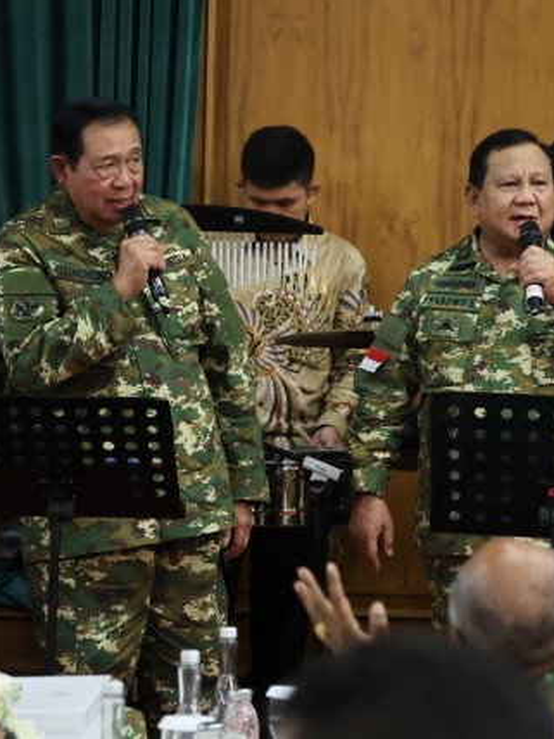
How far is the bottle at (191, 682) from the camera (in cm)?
849.9
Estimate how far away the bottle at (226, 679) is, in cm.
818.9
